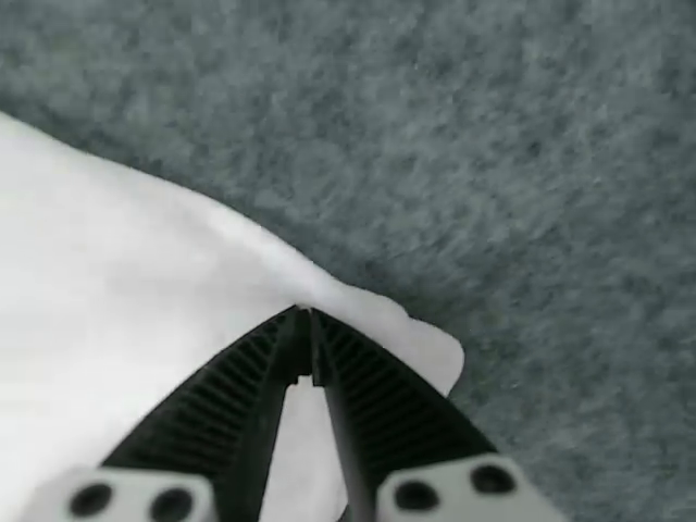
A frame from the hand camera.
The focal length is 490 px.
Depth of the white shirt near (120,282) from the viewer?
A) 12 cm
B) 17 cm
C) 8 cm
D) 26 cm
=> A
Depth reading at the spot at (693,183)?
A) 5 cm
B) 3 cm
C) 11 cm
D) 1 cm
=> C
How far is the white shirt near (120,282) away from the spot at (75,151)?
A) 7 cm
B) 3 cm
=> B
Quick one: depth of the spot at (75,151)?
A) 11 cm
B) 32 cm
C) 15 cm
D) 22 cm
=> A
